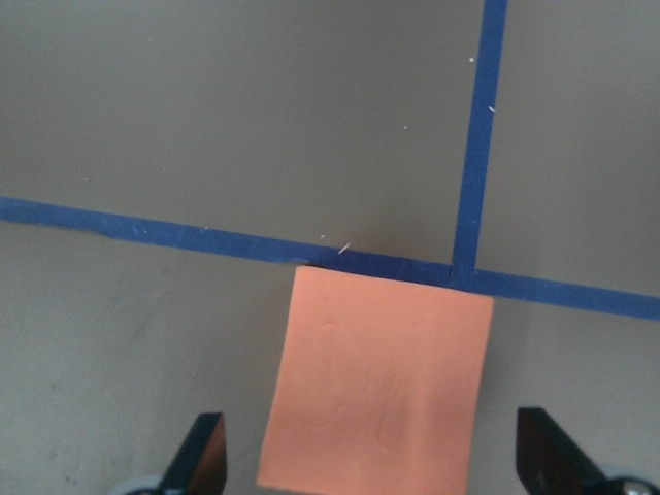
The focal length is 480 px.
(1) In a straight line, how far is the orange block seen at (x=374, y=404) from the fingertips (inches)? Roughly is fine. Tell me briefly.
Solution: Roughly 1 inch.
